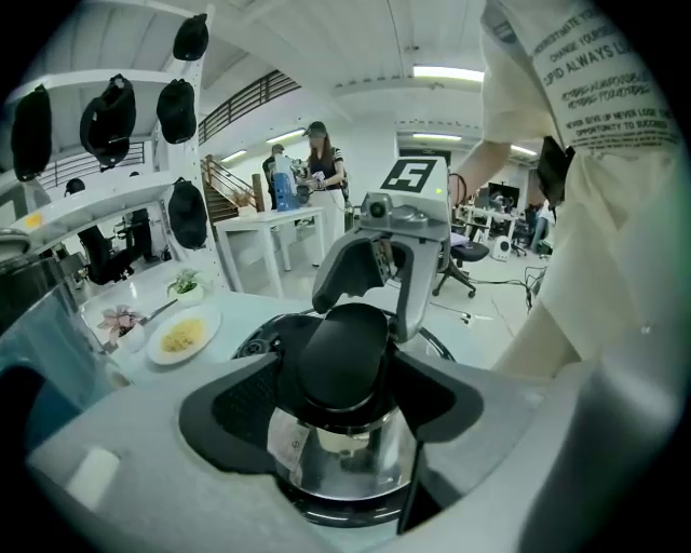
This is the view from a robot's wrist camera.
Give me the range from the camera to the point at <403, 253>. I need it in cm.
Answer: 15.3 centimeters
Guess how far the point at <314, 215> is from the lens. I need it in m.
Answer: 1.459 meters
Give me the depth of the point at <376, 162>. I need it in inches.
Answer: 132.7 inches
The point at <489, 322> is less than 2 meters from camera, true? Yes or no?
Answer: Yes
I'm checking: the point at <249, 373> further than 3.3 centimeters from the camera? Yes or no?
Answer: Yes
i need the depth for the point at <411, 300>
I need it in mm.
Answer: 117 millimeters
